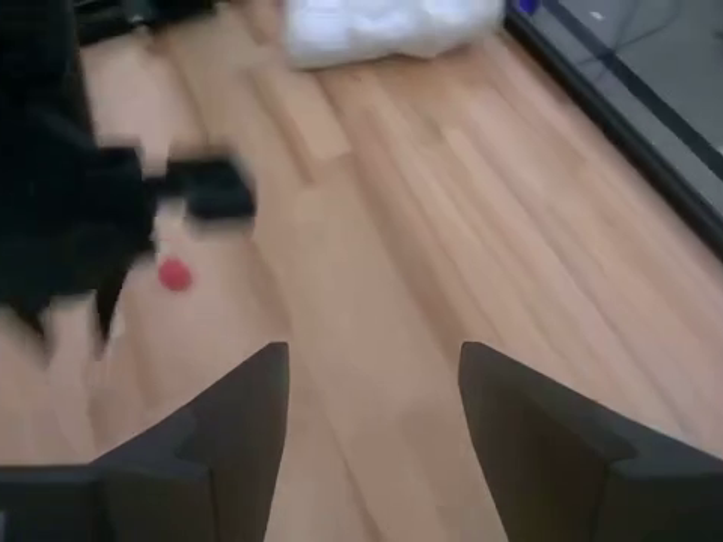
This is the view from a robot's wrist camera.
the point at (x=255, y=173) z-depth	51cm.
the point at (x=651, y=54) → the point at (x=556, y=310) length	184cm.
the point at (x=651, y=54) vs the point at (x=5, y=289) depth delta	168cm.
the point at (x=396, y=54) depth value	60cm.
